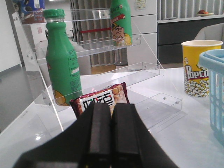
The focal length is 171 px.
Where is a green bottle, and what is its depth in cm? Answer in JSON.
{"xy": [62, 59], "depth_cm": 35.6}
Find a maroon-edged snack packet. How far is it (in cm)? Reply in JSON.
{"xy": [101, 100], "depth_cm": 37.7}
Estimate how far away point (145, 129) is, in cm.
8.5
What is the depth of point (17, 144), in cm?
43.4
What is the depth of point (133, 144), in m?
0.072
